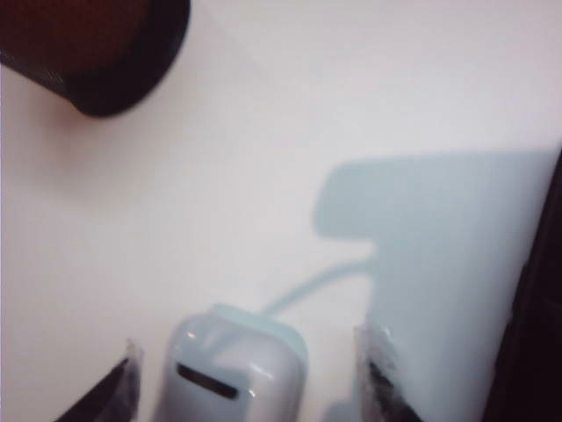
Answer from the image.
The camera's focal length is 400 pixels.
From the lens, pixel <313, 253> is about 13.4 centimetres away.
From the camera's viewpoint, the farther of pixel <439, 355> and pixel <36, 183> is pixel <36, 183>.
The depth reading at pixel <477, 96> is 12.1 centimetres.
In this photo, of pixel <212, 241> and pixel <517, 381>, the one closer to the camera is pixel <517, 381>.
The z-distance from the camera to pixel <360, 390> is 11.7 centimetres.
